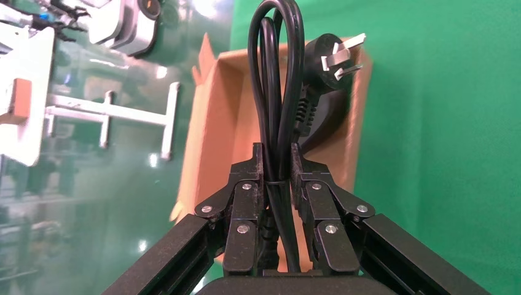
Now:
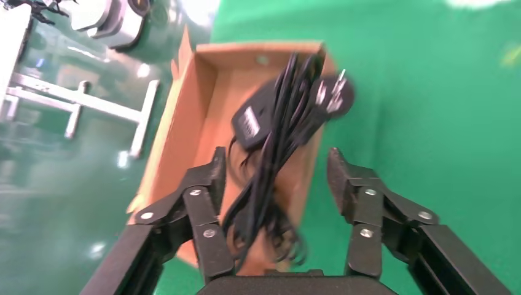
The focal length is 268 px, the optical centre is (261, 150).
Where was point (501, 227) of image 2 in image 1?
out of view
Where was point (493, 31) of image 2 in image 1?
out of view
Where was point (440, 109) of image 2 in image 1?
out of view
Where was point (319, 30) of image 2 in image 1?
out of view
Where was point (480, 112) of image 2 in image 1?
out of view
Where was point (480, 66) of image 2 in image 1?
out of view
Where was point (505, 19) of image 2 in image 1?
out of view
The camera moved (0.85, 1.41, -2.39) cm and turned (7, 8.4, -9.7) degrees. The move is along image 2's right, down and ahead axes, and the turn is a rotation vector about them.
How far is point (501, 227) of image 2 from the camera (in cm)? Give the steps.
Same point in image 1: out of view, so can't triangulate
Estimated depth ≈ 22.2 cm
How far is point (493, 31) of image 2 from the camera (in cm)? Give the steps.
Same point in image 1: out of view, so can't triangulate
Estimated depth ≈ 25.9 cm
